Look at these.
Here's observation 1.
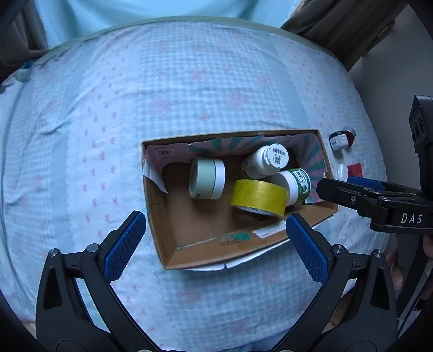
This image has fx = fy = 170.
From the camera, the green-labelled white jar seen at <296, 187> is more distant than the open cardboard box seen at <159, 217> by 4.6 cm.
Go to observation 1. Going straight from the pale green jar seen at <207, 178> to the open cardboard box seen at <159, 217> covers 8.7 cm.
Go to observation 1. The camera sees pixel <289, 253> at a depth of 29.9 cm.
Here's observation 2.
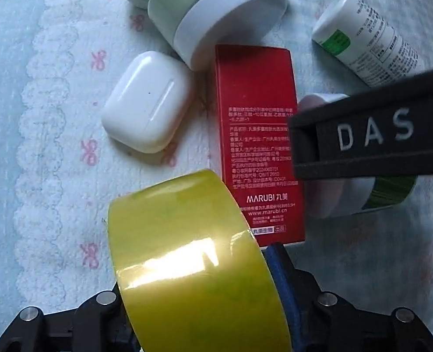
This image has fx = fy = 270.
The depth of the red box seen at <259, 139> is 11.3 cm.
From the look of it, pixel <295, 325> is 7.2 cm from the camera.
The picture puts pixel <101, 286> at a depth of 12.6 cm.
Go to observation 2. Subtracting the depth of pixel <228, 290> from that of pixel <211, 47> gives 4.6 cm.
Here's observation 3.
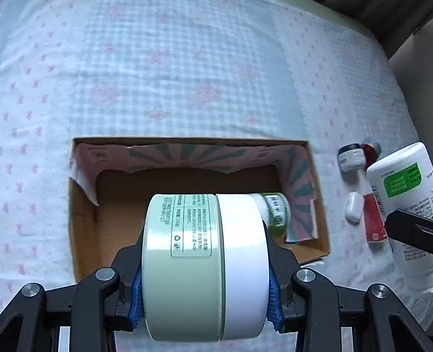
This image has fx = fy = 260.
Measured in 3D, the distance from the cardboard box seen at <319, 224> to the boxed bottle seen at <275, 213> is 6.4 cm.
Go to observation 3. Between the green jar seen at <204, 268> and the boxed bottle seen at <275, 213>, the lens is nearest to the green jar.
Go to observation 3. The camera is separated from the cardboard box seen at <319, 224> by 32.7 cm.
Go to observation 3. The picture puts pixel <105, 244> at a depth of 31.3 cm.
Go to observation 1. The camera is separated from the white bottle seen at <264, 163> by 23.7 cm.
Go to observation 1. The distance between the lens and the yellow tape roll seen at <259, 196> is 23.2 cm.
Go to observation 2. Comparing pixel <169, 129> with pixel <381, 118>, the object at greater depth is pixel <169, 129>.
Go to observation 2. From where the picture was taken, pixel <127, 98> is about 12.7 cm away.
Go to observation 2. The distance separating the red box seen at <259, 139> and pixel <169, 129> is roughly 4.8 cm.
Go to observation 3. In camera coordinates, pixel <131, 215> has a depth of 33.5 cm.
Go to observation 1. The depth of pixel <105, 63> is 30.5 cm.
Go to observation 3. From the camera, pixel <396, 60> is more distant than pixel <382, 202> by 60.2 cm.
